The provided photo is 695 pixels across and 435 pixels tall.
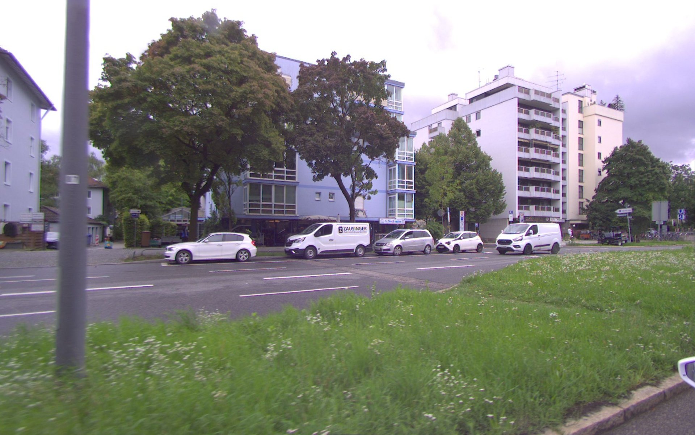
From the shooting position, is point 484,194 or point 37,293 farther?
point 484,194

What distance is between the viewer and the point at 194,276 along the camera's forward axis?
10696 mm

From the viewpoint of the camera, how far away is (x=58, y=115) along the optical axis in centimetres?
252

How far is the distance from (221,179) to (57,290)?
19.0m

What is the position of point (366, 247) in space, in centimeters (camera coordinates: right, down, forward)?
(96, 155, 2088)

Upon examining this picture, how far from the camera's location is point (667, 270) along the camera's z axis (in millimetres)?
9464

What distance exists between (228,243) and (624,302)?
599 inches

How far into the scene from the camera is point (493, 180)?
49380 mm

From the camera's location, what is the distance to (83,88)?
8.60ft

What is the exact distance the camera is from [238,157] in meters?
21.0

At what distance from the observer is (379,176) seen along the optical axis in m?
36.1

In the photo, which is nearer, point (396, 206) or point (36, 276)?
point (36, 276)

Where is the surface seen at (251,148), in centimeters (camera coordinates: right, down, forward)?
(-482, -336, 1738)

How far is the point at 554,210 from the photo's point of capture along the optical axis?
188 ft

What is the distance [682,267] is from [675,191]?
250 feet

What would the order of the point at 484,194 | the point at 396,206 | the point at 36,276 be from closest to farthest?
the point at 36,276 → the point at 396,206 → the point at 484,194

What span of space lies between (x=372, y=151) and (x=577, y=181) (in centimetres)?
5743

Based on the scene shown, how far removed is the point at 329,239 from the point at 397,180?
1764 cm

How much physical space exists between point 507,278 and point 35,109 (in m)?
38.5

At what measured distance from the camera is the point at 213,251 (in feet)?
54.9

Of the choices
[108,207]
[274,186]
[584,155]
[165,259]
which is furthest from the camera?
[108,207]

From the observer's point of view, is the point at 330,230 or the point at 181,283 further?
the point at 330,230

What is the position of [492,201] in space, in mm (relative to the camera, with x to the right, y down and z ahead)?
(19819, -2474, 49615)
